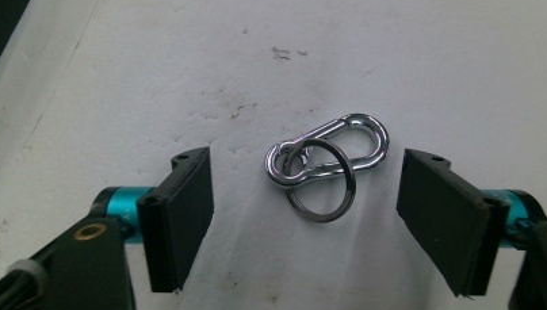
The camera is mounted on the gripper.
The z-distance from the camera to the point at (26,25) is 6in.
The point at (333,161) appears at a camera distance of 4in.
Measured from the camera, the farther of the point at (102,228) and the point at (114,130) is the point at (114,130).
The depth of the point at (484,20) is 5in.
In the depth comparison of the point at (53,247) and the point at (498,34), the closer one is the point at (53,247).
